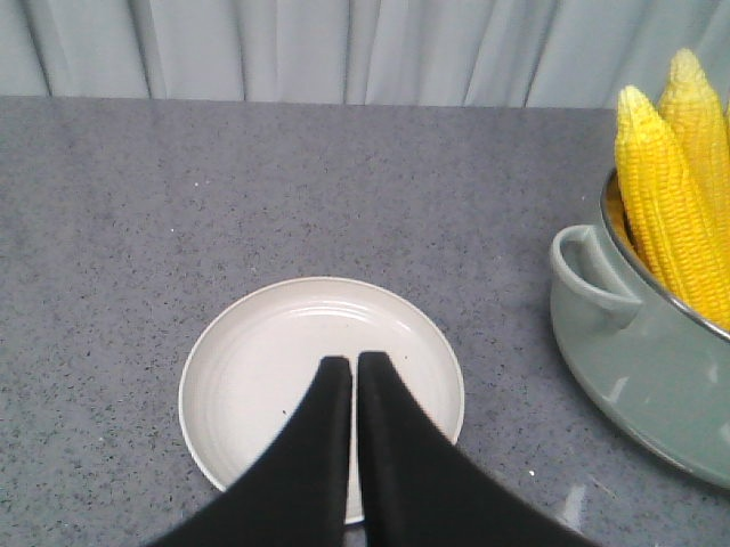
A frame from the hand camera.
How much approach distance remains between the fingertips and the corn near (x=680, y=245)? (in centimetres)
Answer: Roughly 24.3 centimetres.
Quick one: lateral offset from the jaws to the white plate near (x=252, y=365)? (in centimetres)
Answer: Left by 7.2 centimetres.
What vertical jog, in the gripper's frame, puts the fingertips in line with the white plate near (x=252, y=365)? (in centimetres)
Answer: Down by 16.6 centimetres.
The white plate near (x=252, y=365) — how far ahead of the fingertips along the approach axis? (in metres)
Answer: Roughly 0.263 metres.
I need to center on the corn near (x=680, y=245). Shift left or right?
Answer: Right.
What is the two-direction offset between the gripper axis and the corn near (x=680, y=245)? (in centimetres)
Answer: Right by 21.7 centimetres; down by 6.4 centimetres.
